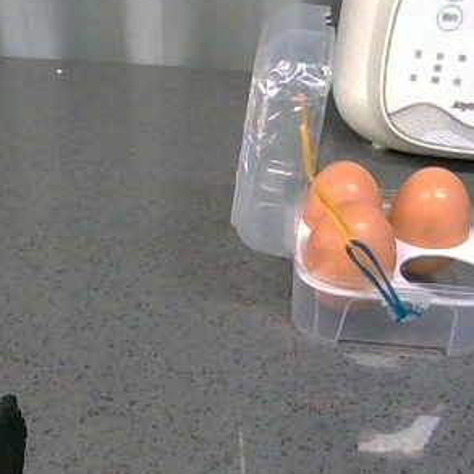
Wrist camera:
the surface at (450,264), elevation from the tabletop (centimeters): 3.2
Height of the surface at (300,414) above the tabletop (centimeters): 0.0
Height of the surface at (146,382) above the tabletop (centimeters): 0.0
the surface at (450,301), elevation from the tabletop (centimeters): 3.4
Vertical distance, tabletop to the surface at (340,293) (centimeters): 3.3
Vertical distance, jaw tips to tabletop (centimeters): 12.0
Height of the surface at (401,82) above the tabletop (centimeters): 7.0
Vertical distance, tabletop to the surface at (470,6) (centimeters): 12.4
